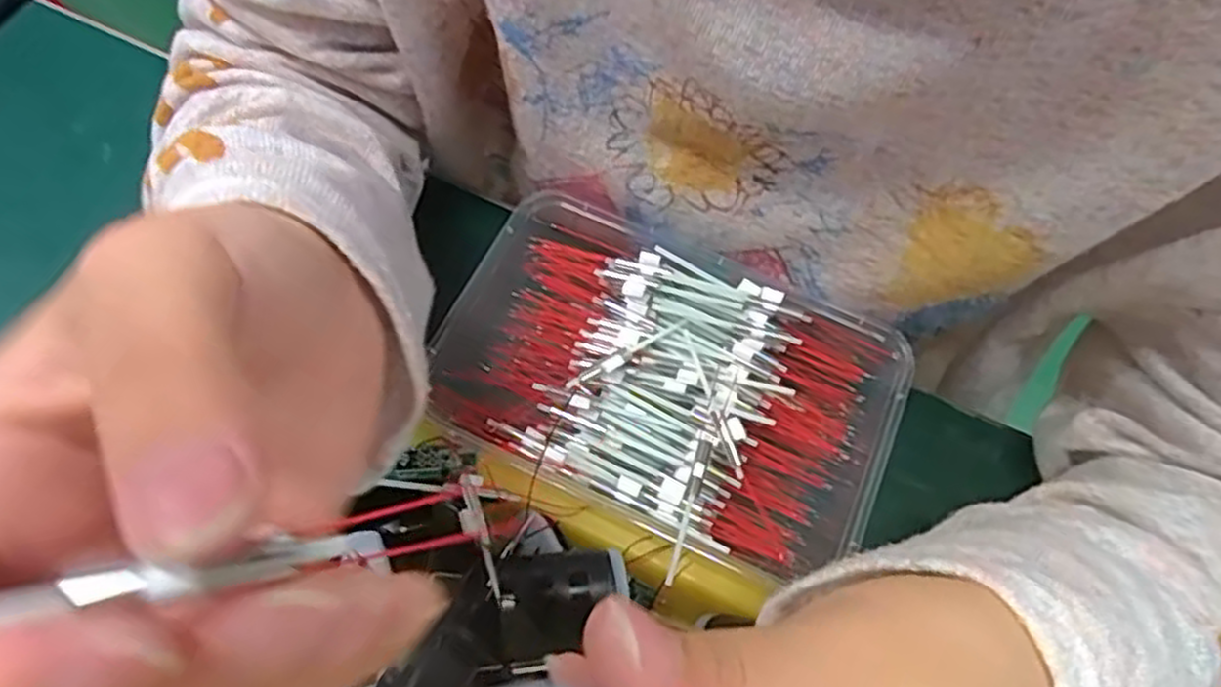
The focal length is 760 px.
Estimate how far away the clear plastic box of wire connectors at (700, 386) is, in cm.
29.4
